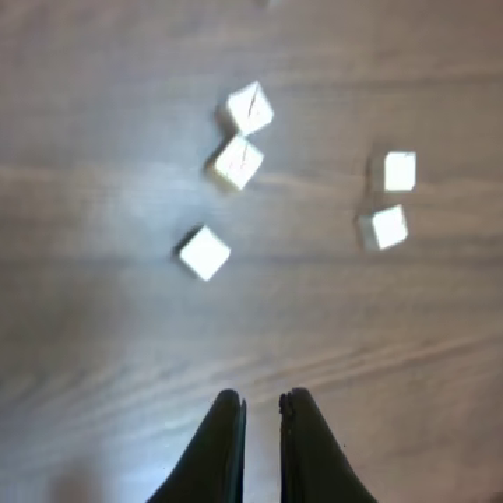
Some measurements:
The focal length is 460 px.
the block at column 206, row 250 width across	3.3 cm
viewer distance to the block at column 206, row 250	35.5 cm
